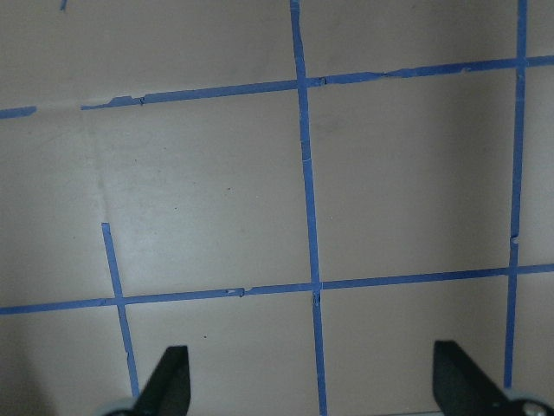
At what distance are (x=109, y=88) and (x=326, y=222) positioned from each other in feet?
0.953

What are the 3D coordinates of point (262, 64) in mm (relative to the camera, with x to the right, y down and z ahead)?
(-21, -155, 439)

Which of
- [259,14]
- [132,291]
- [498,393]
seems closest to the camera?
[498,393]

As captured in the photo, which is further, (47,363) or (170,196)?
(47,363)

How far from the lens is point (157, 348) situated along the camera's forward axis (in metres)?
0.518

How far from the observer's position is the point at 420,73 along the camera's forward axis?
438 mm

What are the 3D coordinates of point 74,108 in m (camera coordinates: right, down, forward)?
(-0.236, -0.110, 0.454)

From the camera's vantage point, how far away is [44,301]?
50.6cm

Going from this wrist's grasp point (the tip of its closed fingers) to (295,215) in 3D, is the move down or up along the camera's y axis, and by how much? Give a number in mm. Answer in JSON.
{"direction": "up", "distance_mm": 48}

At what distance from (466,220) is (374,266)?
12.0cm

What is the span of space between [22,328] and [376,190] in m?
0.483

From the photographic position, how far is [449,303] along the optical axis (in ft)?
1.629

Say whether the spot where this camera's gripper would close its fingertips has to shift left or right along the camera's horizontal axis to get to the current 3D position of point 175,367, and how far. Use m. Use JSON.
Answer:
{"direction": "left", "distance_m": 0.045}

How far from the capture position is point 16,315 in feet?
1.678

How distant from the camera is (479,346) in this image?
0.509 meters

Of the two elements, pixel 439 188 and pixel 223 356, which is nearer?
pixel 439 188

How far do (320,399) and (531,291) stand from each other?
0.301 m

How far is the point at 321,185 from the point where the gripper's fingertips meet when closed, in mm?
321

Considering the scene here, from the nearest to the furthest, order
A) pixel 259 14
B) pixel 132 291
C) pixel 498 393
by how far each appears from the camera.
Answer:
pixel 498 393
pixel 259 14
pixel 132 291

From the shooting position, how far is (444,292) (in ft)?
1.618

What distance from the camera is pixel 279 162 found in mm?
462

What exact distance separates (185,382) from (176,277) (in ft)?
1.216

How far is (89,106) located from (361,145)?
0.311 m

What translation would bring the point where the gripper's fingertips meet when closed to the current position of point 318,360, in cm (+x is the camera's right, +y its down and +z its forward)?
(3.6, 14.0, 35.8)

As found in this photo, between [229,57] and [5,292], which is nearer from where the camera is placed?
[229,57]

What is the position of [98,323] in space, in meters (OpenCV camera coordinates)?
(-0.235, 0.151, 0.512)

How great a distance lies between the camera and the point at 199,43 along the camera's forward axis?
1.431ft
